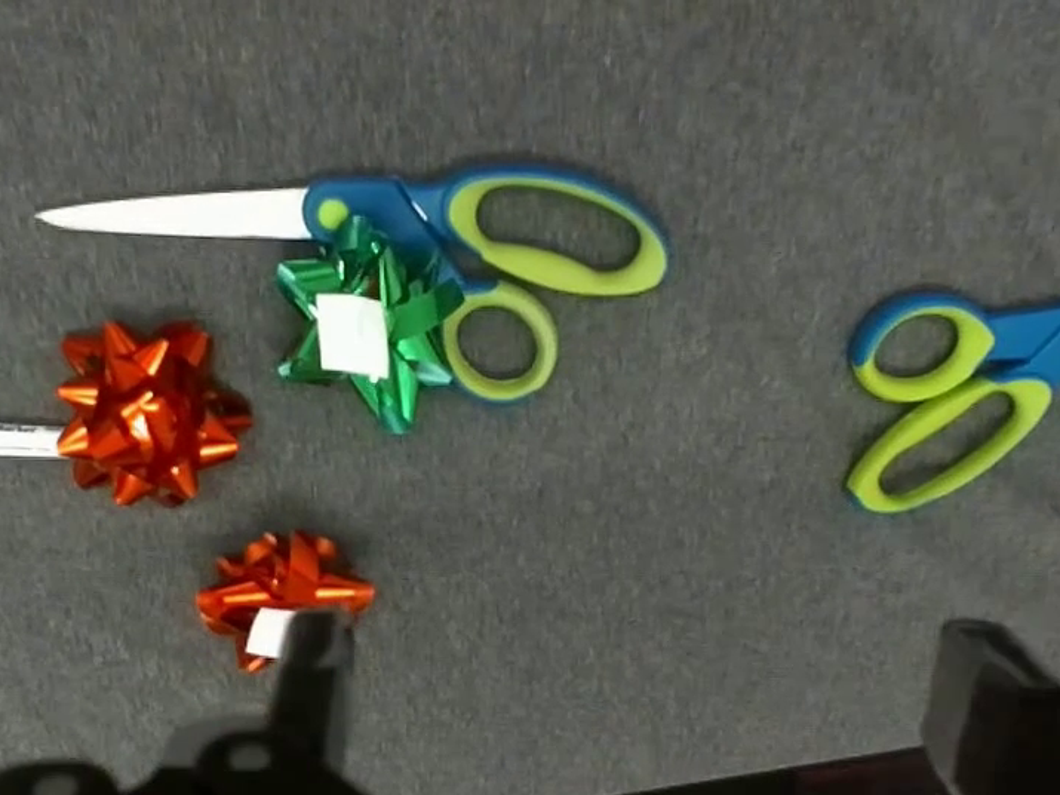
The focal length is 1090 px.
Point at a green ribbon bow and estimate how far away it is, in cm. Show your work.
Pixel: (360, 269)
Edge pixels: (277, 275), (444, 358)
Apparent size = √((444 − 277)² + (358 − 275)²) = 186 px
Real size ≈ 6.2 cm
Distance from the camera = focal length × real size / apparent size = 1090 × 6.2 / 186 = 36.3 cm
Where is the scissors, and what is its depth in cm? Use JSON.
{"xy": [420, 212], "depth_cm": 35.6}
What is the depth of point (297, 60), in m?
0.34
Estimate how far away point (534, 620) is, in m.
0.46
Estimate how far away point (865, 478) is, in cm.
42.3
